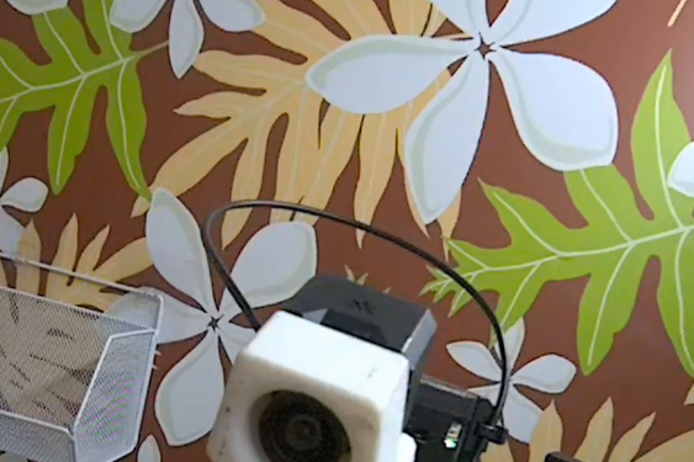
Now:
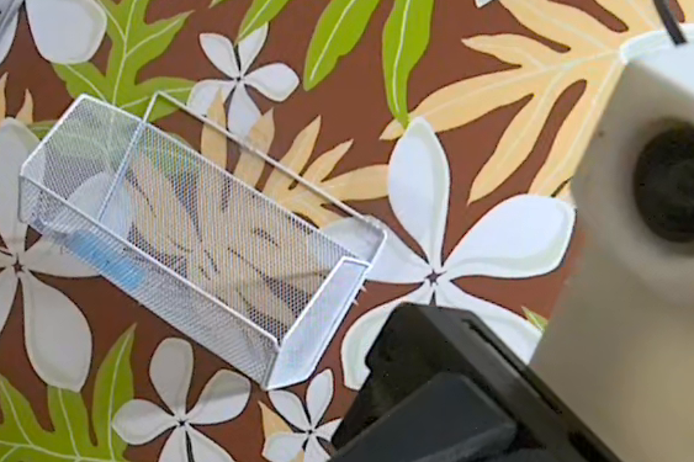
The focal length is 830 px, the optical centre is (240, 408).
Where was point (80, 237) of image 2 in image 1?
out of view
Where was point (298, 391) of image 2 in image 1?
out of view
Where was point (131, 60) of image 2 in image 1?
out of view
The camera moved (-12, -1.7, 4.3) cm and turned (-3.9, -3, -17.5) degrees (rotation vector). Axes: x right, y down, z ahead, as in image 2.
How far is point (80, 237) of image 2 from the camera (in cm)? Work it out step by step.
Match in image 1: out of view, so can't triangulate
Estimated depth: about 69.0 cm
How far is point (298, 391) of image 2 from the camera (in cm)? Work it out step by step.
Match in image 1: out of view, so can't triangulate
Estimated depth: about 76.8 cm
